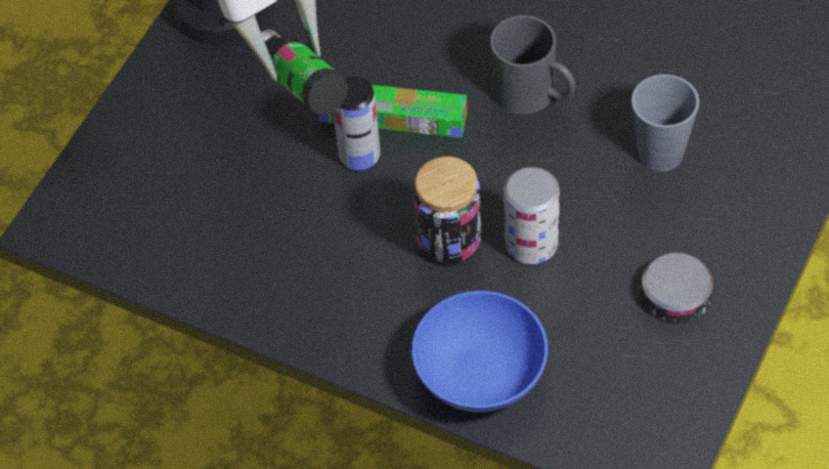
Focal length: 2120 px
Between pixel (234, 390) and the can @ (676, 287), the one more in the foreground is the can @ (676, 287).
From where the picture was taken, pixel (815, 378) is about 11 ft away.
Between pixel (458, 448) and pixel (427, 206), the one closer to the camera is pixel (427, 206).
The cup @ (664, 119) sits 9 ft from the camera.
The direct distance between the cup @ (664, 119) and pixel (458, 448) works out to 3 ft.
